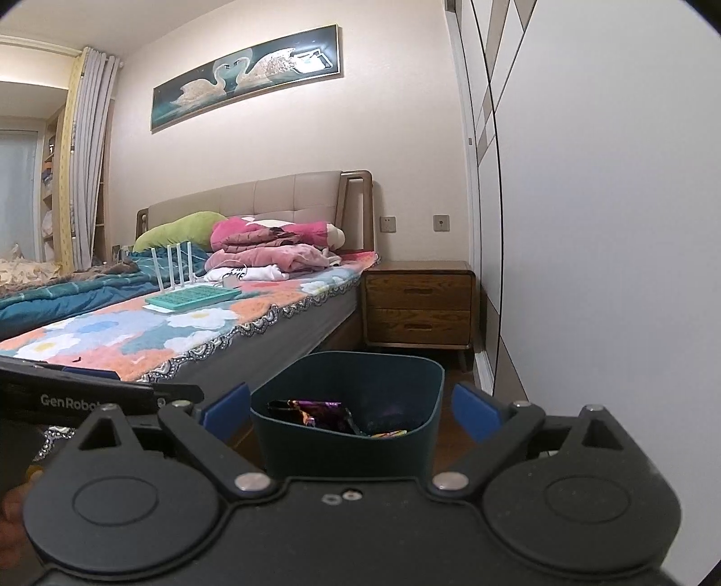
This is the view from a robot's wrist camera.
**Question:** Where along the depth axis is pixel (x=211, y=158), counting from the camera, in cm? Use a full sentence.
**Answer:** From where the picture was taken, pixel (x=211, y=158) is about 186.1 cm away.

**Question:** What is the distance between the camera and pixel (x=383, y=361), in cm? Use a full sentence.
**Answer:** Measured from the camera, pixel (x=383, y=361) is 50.5 cm away.

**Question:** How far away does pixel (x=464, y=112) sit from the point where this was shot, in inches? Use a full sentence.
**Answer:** Looking through the camera, pixel (x=464, y=112) is about 57.4 in away.

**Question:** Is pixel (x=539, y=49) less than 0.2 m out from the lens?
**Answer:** No.

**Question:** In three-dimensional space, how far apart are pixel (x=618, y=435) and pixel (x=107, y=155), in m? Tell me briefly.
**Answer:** Straight-line distance, pixel (x=618, y=435) to pixel (x=107, y=155): 3.235 m.

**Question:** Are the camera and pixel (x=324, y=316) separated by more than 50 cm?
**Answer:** Yes.

